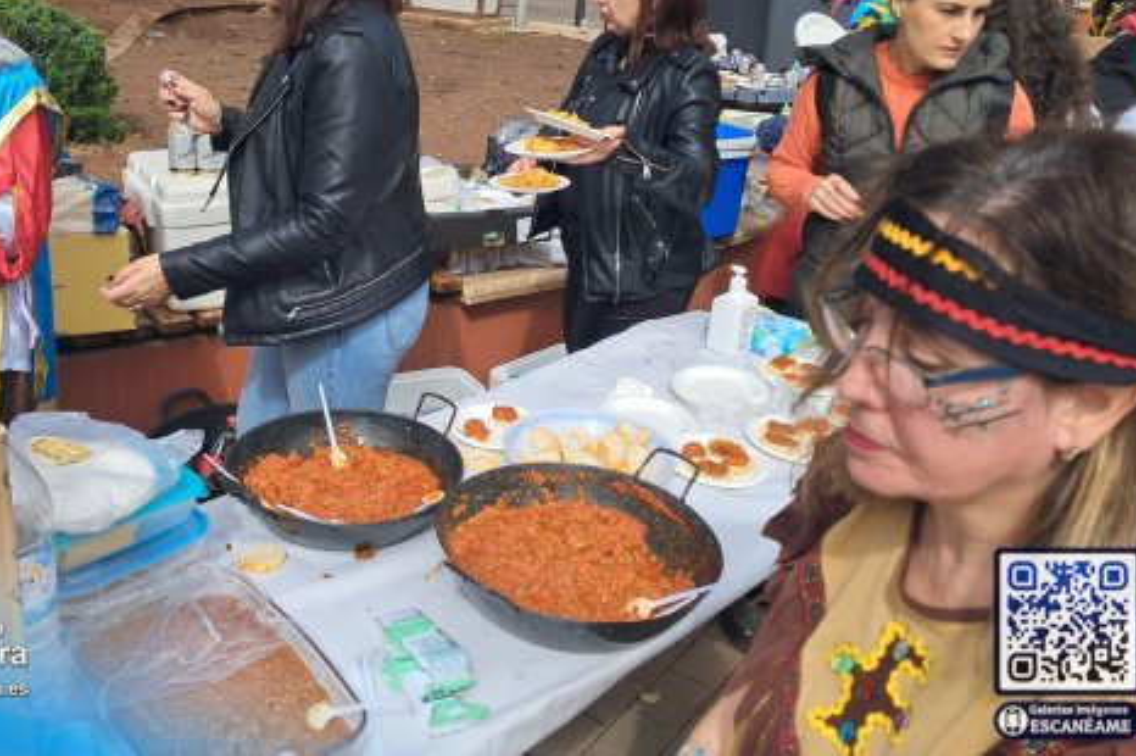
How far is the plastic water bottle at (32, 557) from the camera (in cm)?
139.3
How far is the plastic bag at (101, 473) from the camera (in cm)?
163.4
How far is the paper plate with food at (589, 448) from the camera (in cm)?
235.0
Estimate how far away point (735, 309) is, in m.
3.03
